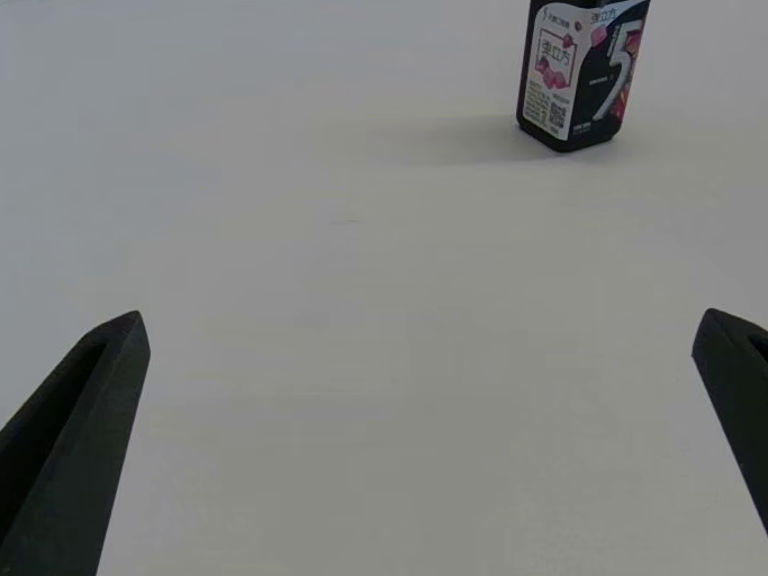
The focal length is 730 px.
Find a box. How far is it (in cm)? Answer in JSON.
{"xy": [586, 54], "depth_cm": 32.4}
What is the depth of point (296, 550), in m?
0.197
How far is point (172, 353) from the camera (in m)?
0.256
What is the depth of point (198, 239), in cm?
30.9
